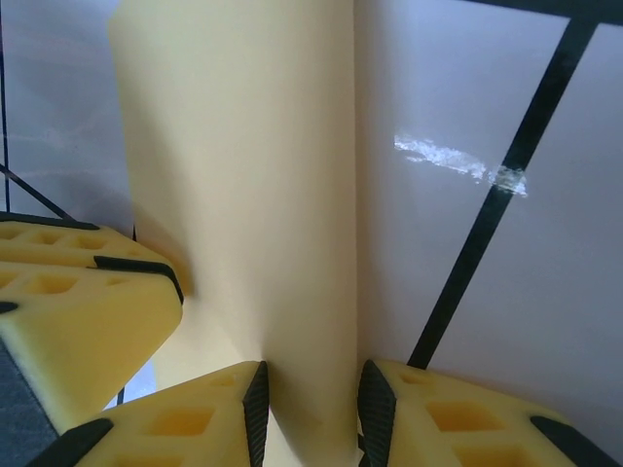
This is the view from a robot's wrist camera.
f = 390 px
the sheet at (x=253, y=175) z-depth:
9.4 centimetres
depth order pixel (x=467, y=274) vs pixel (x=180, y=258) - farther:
pixel (x=180, y=258)
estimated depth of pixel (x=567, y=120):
6.1 centimetres
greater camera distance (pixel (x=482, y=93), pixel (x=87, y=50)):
pixel (x=87, y=50)
